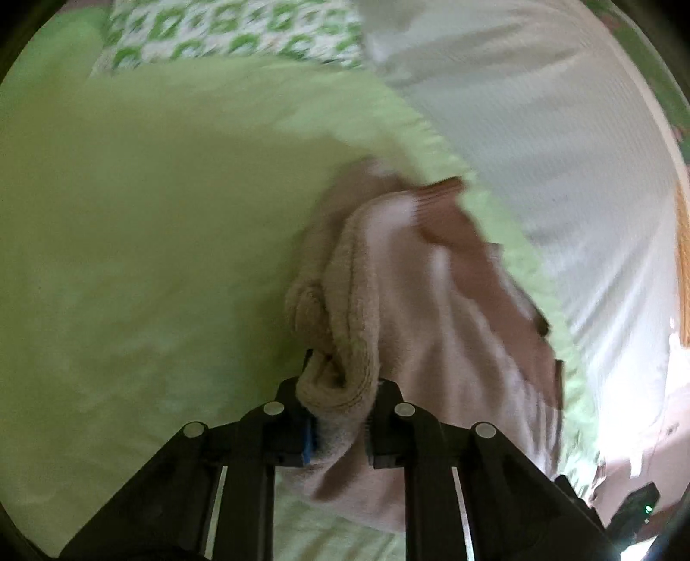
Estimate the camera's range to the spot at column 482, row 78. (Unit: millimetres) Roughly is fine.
~230 mm

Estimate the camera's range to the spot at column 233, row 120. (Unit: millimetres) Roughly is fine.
~178 mm

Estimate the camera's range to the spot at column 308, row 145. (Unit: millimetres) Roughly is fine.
~208 mm

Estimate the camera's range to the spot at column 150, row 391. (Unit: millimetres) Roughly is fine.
~97 mm

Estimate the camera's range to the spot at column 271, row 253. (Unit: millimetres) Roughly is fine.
~159 mm

